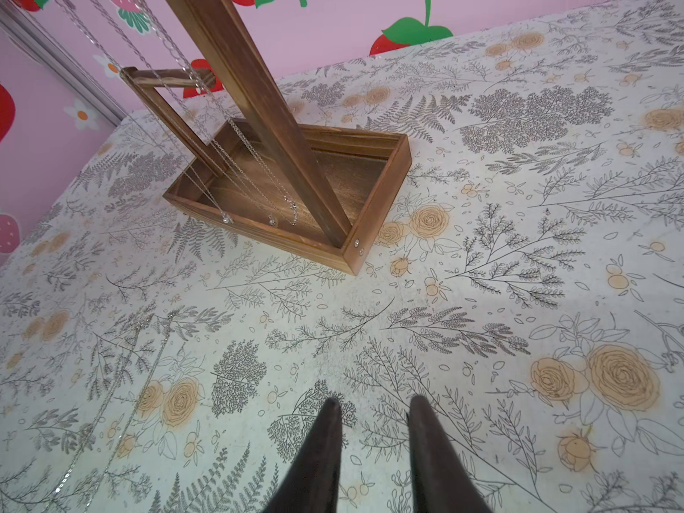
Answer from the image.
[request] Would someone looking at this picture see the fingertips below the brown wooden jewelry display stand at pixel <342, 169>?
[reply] Yes.
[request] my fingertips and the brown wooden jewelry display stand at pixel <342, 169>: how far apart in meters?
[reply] Straight-line range from the fingertips to the brown wooden jewelry display stand at pixel <342, 169>: 0.311 m.
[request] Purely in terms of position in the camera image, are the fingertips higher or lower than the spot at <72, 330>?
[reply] In the camera image, the fingertips appear lower than the spot at <72, 330>.
